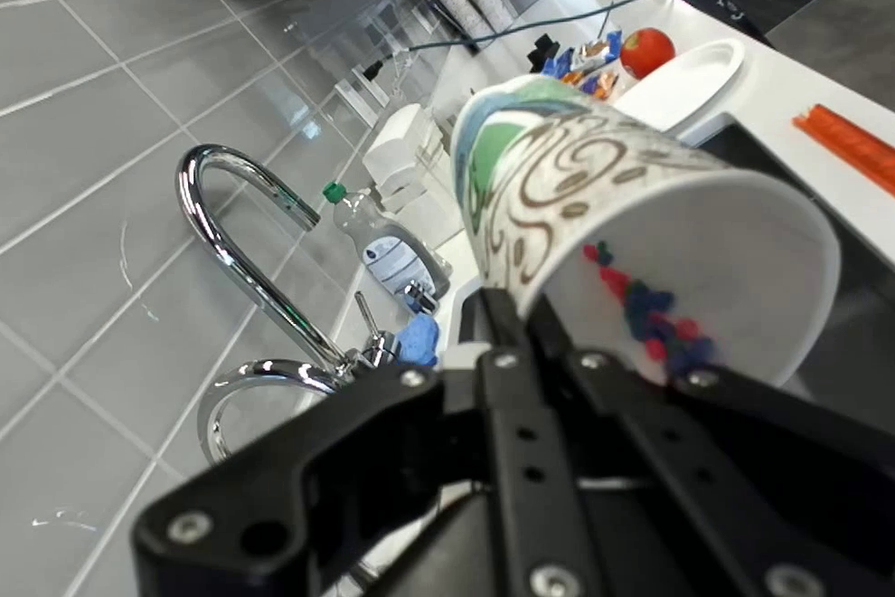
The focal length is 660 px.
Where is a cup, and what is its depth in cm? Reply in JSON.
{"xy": [576, 179], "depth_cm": 15.4}
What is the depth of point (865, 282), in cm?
50.4
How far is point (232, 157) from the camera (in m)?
0.809
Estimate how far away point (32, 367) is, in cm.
53.4
